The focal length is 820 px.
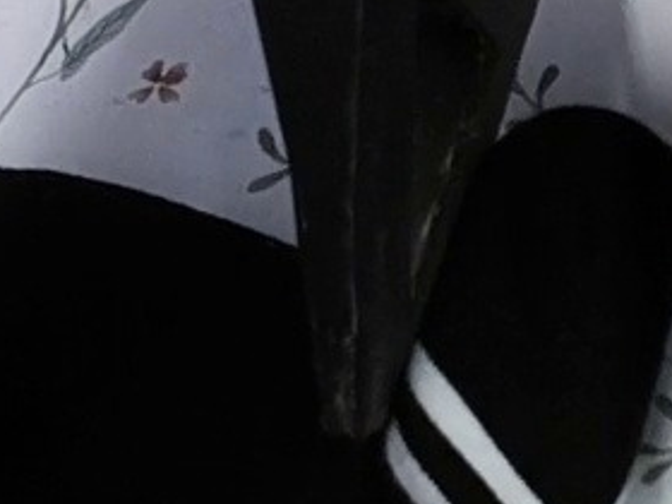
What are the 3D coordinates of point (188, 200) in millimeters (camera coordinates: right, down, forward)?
(-25, -8, 135)

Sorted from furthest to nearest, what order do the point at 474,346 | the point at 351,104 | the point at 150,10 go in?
the point at 150,10, the point at 474,346, the point at 351,104

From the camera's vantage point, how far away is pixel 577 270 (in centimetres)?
11.1

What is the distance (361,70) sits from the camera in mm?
76

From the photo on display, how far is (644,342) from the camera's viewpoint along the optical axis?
11.0 cm

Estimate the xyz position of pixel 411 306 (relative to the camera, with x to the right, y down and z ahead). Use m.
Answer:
(0.009, 0.007, 0.099)

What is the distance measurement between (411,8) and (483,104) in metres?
0.032

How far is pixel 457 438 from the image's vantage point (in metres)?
0.093

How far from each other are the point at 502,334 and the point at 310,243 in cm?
3.1

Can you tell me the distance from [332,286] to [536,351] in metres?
0.031

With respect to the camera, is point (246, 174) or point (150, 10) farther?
point (150, 10)

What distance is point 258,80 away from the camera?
14.7 cm

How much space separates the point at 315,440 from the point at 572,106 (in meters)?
0.071

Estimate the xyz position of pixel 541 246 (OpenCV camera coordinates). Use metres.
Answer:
(0.029, -0.001, 0.113)

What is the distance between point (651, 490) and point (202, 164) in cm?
8.9

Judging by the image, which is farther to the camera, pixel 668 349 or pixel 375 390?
pixel 668 349

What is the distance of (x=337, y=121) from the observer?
7.8cm

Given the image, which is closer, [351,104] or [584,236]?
[351,104]

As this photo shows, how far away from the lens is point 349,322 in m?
0.086

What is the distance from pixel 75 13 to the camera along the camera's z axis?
0.521 ft

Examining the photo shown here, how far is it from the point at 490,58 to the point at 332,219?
0.133ft

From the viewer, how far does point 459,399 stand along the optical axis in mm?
96

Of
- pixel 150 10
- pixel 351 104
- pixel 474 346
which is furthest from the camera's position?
pixel 150 10
